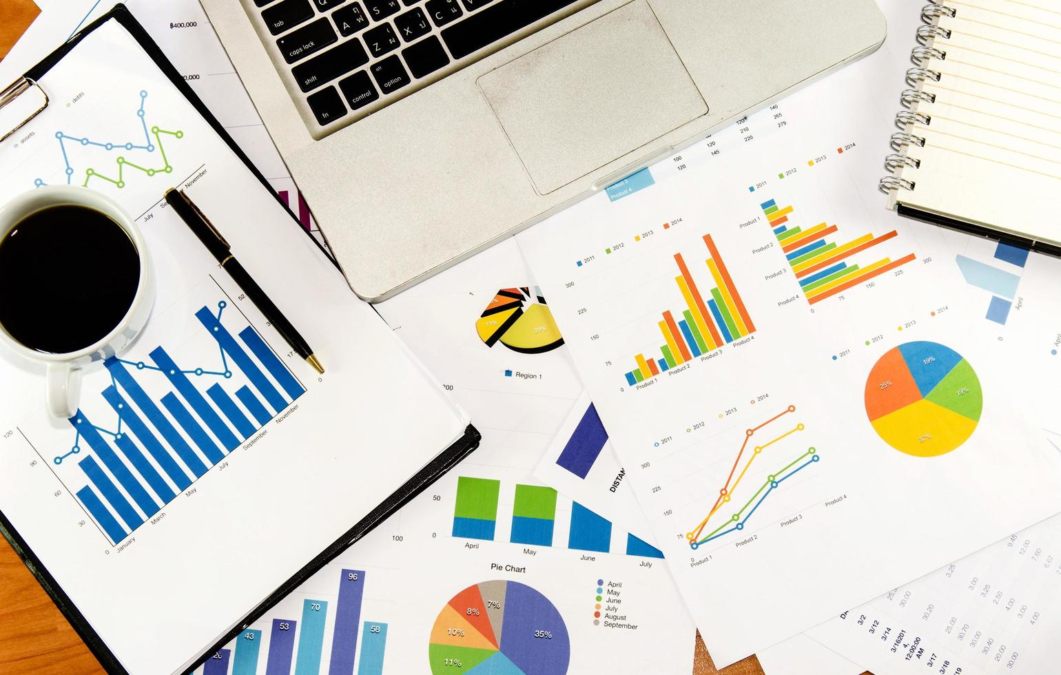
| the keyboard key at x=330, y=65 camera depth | 49.8 cm |
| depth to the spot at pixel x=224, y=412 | 51.7 cm |
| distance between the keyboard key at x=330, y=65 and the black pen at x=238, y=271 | 12.6 cm |
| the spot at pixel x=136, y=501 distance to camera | 51.1 cm |
